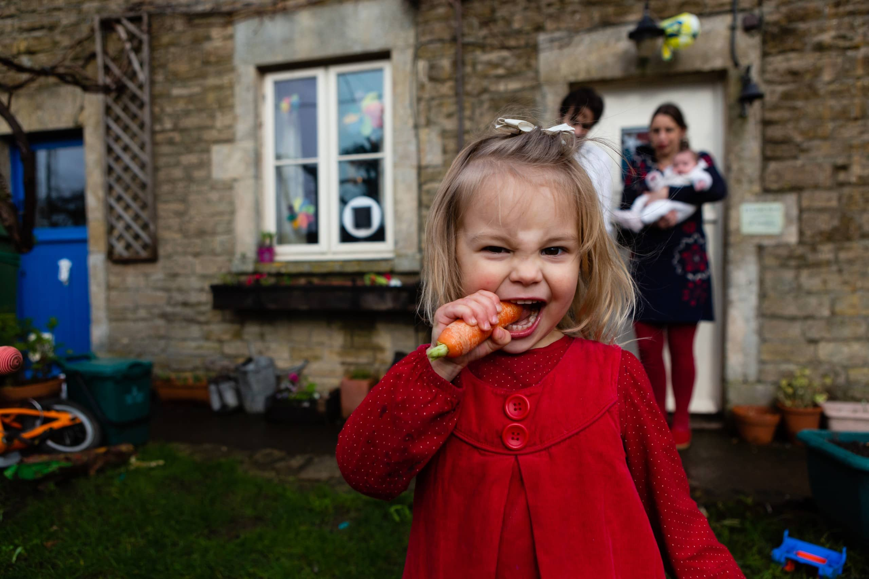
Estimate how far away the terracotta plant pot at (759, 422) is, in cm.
389.5
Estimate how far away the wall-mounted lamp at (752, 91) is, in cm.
395.1
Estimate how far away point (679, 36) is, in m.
3.99
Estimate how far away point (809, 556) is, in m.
2.15
